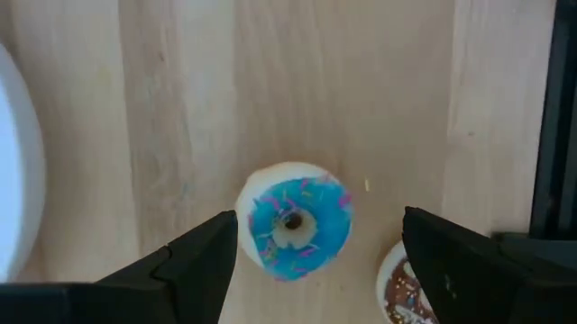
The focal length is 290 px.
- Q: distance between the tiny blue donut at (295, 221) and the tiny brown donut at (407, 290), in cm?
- 5.6 cm.
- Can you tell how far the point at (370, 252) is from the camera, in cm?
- 14.3 cm.
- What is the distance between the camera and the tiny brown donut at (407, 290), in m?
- 0.123 m.
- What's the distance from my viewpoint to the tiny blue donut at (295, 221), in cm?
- 12.3 cm.
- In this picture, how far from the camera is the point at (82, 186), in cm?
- 13.2 cm.
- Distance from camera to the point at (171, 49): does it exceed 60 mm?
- Yep.
